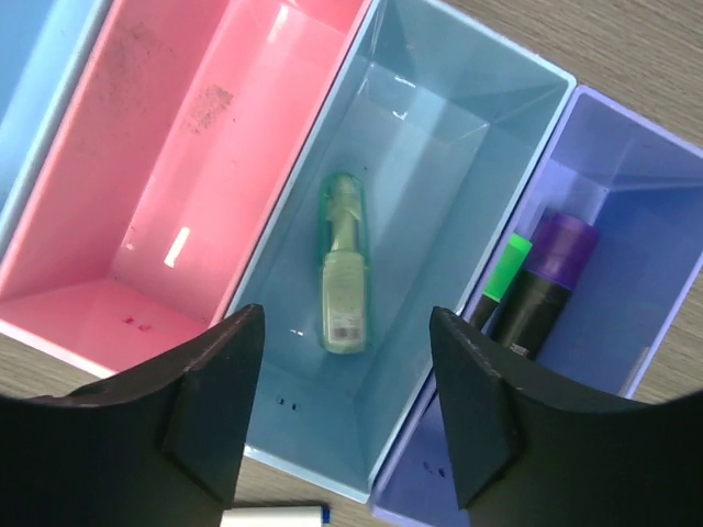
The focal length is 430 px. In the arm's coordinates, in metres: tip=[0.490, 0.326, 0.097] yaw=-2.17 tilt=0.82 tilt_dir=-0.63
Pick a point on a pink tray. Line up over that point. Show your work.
Pink tray: pixel (199, 98)
Spot straight below the gripper: (342, 295)
Gap right in the image ≈ -0.068 m
Gap up in the image ≈ 0.092 m
Image right, in the arm's axes = (cos(yaw), sin(yaw)) = (cos(-2.17), sin(-2.17)) = (-0.564, -0.826)
Image up, in the arm's axes = (-sin(yaw), cos(yaw)) = (0.826, -0.564)
Move = gap right * image right + gap up * image up = -0.068 * (-0.564, -0.826) + 0.092 * (0.826, -0.564) = (0.114, 0.004) m
Target = tip + move = (0.490, 0.326) + (0.114, 0.004) = (0.604, 0.330) m
Length of the move = sqrt(0.114^2 + 0.004^2) = 0.114 m
Lined up before the move (within 0.02 m)? 0.114 >= 0.02, so no
